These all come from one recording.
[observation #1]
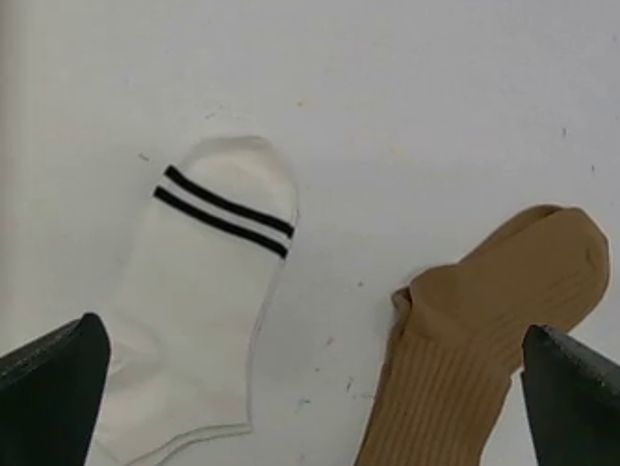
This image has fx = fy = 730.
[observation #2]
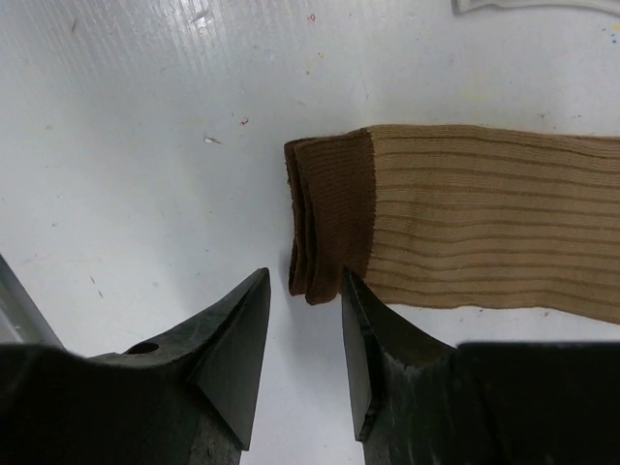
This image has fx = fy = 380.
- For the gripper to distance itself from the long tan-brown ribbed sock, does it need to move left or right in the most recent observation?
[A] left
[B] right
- [A] left
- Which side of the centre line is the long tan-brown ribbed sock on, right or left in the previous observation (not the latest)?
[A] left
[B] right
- [B] right
